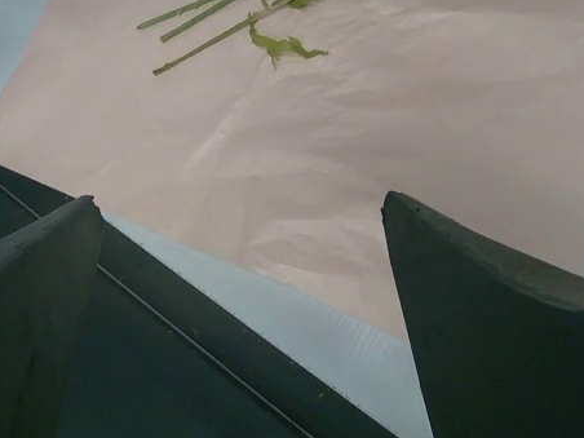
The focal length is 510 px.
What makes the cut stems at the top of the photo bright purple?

They're not purple; they're green.

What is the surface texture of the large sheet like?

It is wrinkled, with soft creases across it.

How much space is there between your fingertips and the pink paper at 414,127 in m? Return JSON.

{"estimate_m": 0.268}

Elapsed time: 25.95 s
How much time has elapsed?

The elapsed time is 25.95 s.

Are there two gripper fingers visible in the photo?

Yes, one is on the left and one is on the right.

